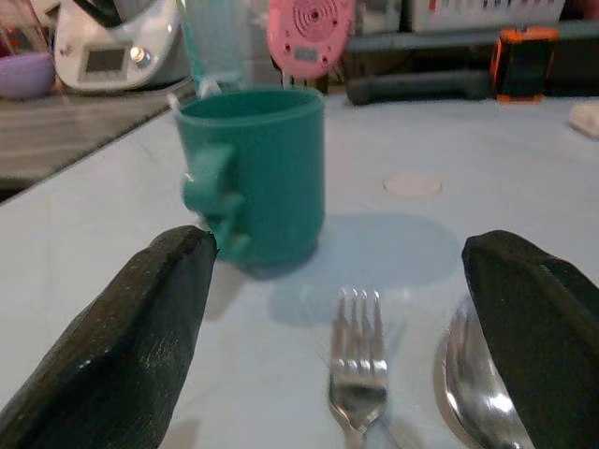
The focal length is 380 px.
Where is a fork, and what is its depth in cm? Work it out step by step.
Position in the image: (358, 379)
Edge pixels: (329, 366), (386, 369)
Size in pixels = sqrt((386 - 329)^2 + (369 - 366)^2) = 57 px
True size: about 2.3 cm
Distance from the camera = focal length * true size / size in pixels = 380 * 2.3 / 57 = 15.3 cm
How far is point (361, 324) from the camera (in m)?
0.177
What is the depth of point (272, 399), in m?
0.147
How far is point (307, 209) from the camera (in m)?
0.198
